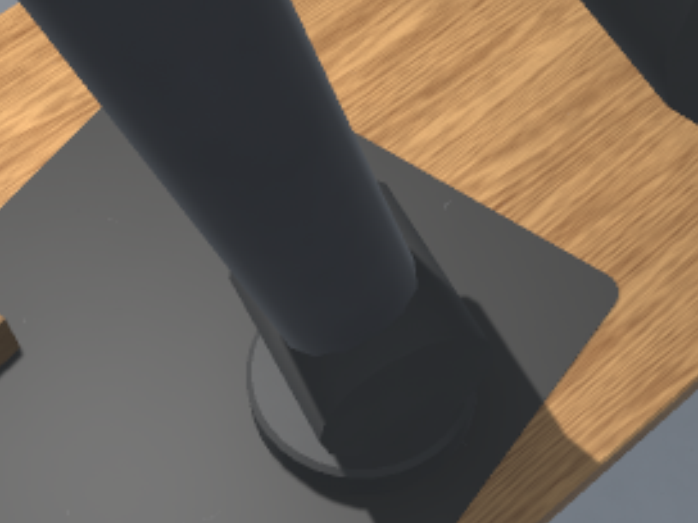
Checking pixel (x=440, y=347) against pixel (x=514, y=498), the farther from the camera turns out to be pixel (x=514, y=498).
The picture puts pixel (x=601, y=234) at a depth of 89.6 centimetres.
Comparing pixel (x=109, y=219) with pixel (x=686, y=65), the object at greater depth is pixel (x=109, y=219).
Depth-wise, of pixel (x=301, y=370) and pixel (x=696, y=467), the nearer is pixel (x=301, y=370).
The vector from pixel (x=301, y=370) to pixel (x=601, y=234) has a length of 28.3 centimetres.
